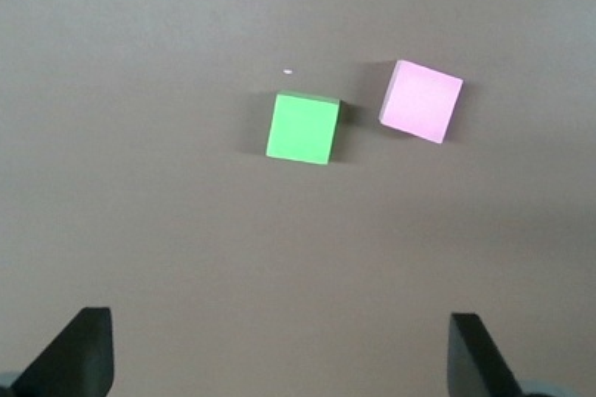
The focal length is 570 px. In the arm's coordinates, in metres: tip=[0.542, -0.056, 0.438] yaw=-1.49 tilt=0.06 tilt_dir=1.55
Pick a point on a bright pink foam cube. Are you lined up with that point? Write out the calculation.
Bright pink foam cube: at (422, 93)
Going straight down, the gripper lands at: (333, 150)
Gap right in the picture: about 0.086 m
Gap up in the picture: about 0.059 m
Picture right, in the arm's axes = (cos(yaw), sin(yaw)) = (cos(-1.49), sin(-1.49)) = (0.081, -0.997)
Picture up, in the arm's axes = (-sin(yaw), cos(yaw)) = (0.997, 0.081)
Move = gap right * picture right + gap up * picture up = 0.086 * (0.081, -0.997) + 0.059 * (0.997, 0.081) = (0.066, -0.081) m
Target = tip + move = (0.542, -0.056) + (0.066, -0.081) = (0.608, -0.137) m
Length of the move = sqrt(0.066^2 + (-0.081)^2) = 0.104 m
Lined up (within 0.02 m)? 0.104 >= 0.02, so no
